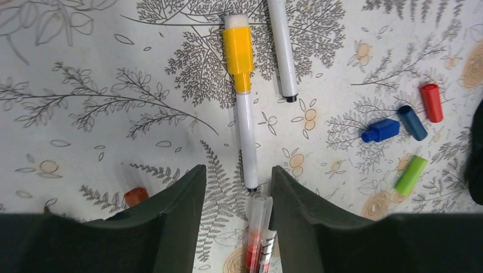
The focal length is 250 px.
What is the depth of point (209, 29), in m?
0.133
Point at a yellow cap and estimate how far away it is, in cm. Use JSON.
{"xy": [237, 37], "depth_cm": 12.8}
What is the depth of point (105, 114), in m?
0.128
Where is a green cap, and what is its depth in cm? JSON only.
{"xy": [405, 186], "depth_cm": 24.4}
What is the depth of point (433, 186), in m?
0.282
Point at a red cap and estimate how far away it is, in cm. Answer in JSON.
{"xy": [430, 90], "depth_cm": 20.9}
